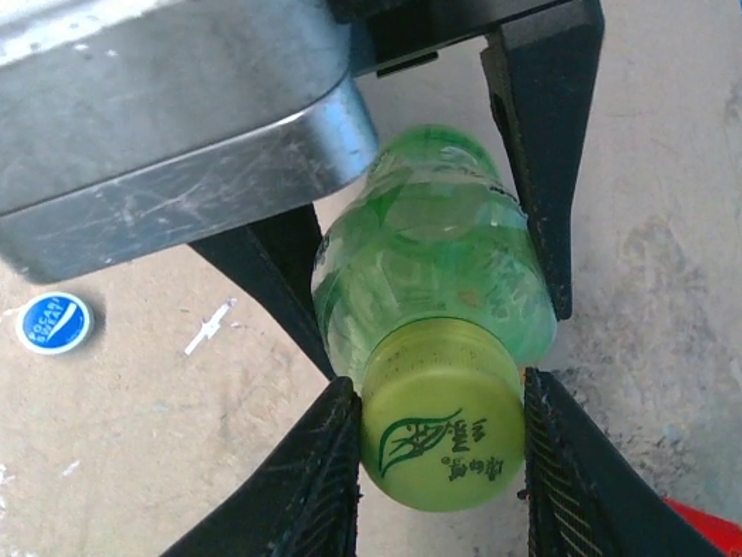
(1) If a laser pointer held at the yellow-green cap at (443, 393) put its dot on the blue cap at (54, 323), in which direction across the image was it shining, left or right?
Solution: left
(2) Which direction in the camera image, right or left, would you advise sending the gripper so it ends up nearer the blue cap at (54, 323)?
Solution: left
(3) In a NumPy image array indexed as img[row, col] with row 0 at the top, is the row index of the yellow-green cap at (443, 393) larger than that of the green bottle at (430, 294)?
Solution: yes
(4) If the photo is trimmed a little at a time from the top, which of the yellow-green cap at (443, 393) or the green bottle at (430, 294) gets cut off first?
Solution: the green bottle
